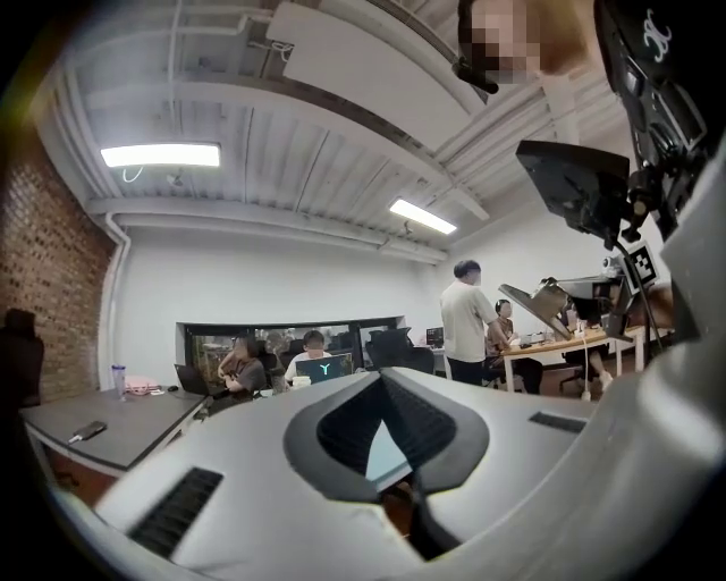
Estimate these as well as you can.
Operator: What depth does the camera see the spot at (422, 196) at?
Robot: 255.4 cm or so.
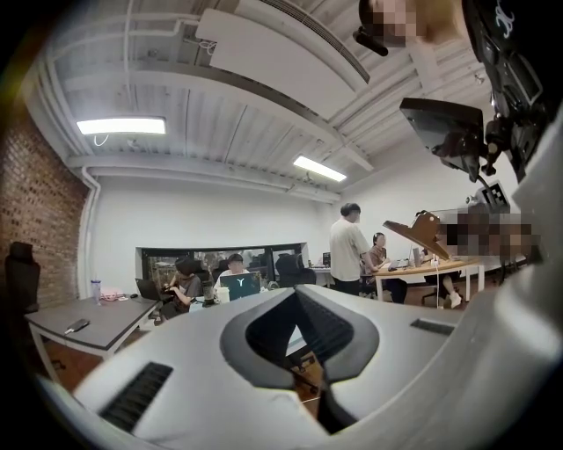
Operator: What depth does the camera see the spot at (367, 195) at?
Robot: 326.1 cm or so.
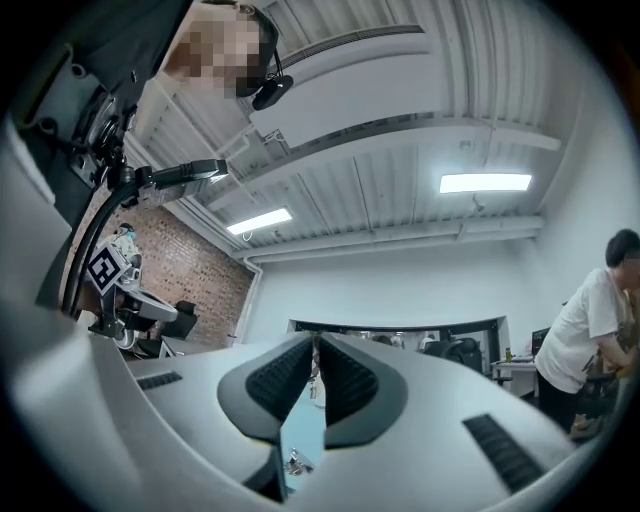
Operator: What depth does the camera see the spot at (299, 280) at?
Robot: 327.0 cm or so.
